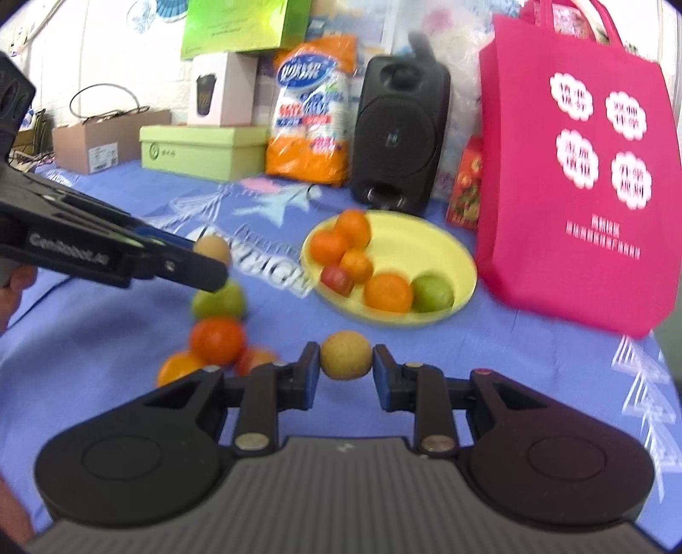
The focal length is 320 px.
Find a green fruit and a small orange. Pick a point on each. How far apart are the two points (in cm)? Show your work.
Green fruit: pixel (434, 295), depth ≈ 27.1 cm
Small orange: pixel (387, 291), depth ≈ 26.6 cm
Offset in the image plane ≈ 4.3 cm
Depth offset = 27.1 - 26.6 = 0.5 cm
Distance = √(offset in the image plane² + depth offset²) = √(4.3² + 0.5²) = 4.3 cm
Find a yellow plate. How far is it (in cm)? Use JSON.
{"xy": [408, 245], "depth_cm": 38.7}
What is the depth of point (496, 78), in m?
0.307
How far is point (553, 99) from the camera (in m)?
0.292
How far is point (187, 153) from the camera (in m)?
0.515
